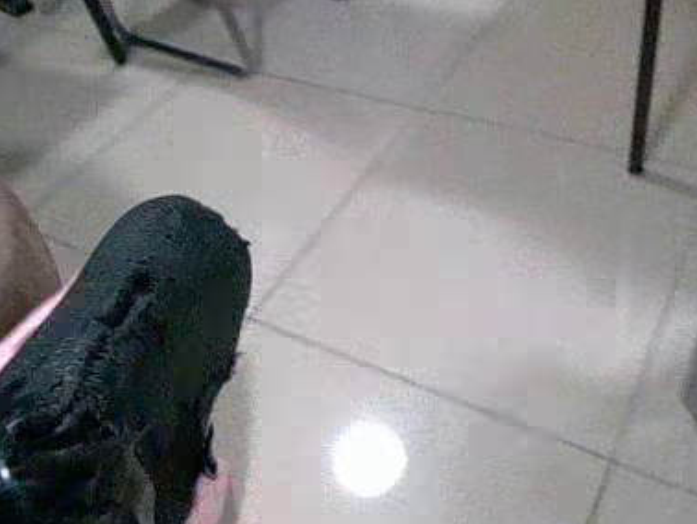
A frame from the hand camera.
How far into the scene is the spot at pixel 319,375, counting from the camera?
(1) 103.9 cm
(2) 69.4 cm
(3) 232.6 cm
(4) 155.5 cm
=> (1) 103.9 cm
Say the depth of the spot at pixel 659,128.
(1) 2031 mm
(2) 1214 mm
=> (2) 1214 mm
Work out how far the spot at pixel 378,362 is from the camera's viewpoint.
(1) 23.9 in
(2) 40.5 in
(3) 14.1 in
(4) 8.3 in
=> (2) 40.5 in
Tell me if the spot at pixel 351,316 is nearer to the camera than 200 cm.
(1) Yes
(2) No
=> (1) Yes
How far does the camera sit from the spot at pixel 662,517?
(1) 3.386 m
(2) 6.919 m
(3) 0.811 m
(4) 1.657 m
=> (3) 0.811 m
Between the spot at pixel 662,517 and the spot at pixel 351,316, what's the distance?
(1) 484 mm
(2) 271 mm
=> (1) 484 mm
